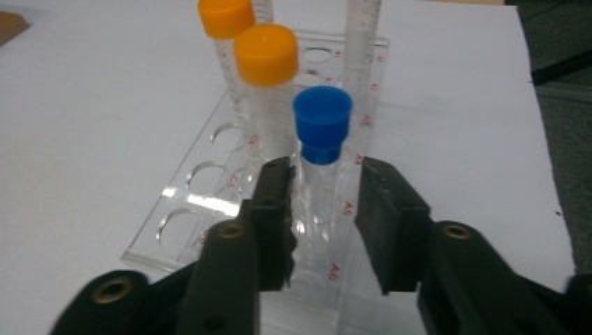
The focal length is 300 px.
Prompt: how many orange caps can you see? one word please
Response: two

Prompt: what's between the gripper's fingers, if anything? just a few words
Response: a tube with a blue cap

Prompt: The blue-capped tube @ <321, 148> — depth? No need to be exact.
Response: 3in

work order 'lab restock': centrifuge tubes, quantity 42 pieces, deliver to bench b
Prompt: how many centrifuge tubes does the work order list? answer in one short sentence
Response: the work order lists 42 pieces.

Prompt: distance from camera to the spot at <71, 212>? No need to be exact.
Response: 8in

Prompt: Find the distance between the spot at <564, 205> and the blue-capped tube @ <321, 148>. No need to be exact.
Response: 42in

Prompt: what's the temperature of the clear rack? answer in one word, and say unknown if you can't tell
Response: unknown

